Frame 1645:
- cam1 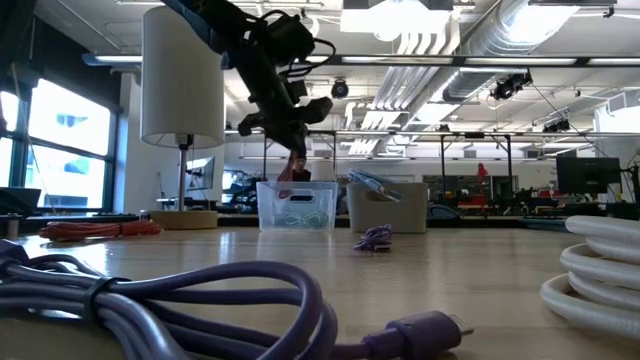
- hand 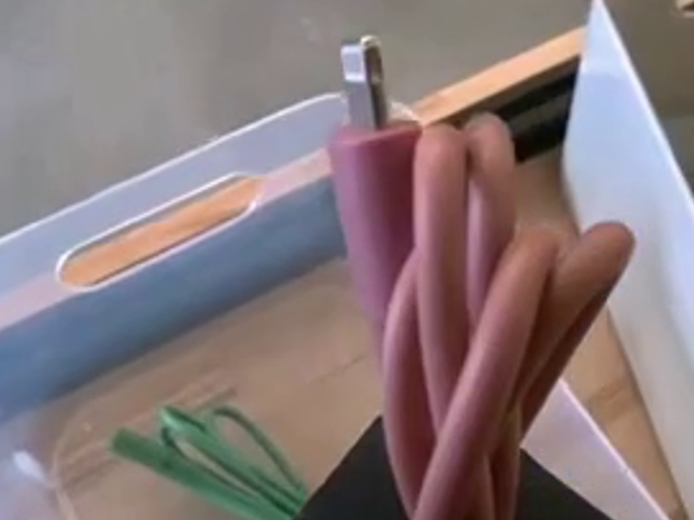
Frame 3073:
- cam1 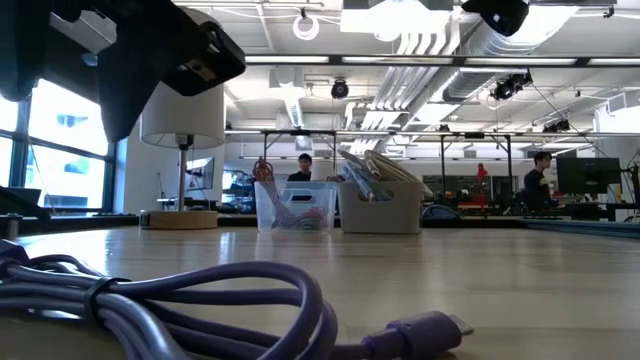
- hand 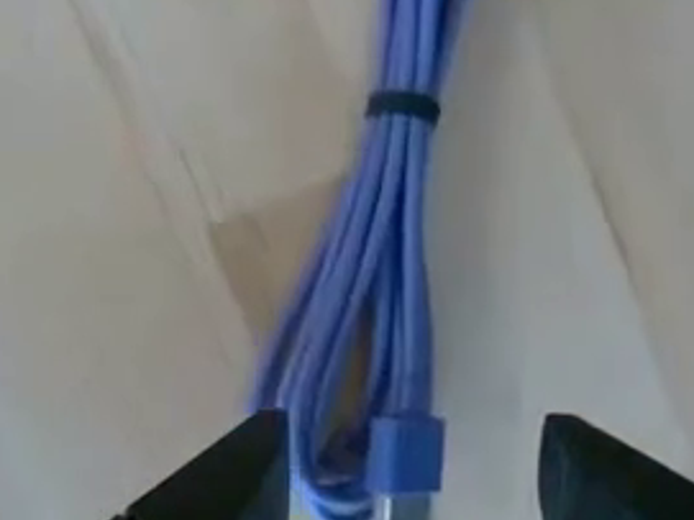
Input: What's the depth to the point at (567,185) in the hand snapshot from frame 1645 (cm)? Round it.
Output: 29 cm.
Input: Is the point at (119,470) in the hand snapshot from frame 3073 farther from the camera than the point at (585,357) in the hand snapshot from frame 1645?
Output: No.
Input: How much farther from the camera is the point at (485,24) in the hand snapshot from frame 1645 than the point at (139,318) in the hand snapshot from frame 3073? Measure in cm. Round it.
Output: 137 cm.
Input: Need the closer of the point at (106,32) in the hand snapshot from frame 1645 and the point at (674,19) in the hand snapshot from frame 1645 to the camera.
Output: The point at (674,19) in the hand snapshot from frame 1645.
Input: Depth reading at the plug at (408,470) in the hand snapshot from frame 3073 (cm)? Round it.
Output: 16 cm.
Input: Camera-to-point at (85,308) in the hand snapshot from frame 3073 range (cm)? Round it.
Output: 16 cm.
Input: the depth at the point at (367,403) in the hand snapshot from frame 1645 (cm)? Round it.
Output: 25 cm.
